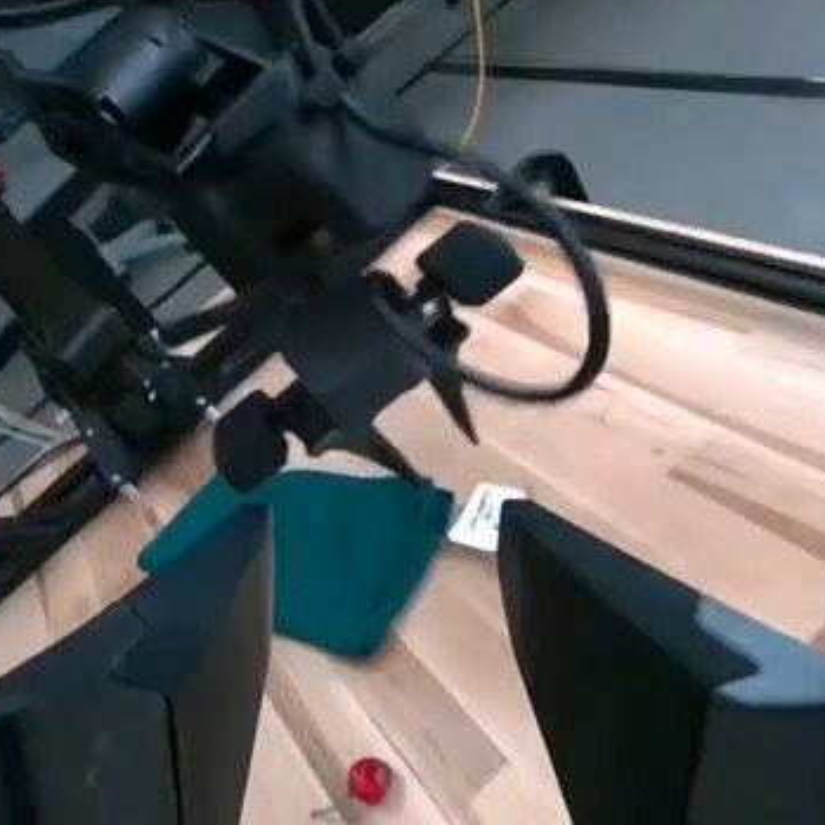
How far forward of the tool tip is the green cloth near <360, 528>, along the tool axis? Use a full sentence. Looking down the gripper's axis, the fingertips are behind the green cloth near <360, 528> by 36.9 cm.
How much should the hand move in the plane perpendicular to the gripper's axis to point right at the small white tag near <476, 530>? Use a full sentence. Aiming the tool tip at the small white tag near <476, 530> without moving forward requires 8.5 cm right and 19.4 cm down.
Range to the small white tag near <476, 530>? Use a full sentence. The z-distance from the camera to the small white tag near <476, 530> is 48.9 cm.
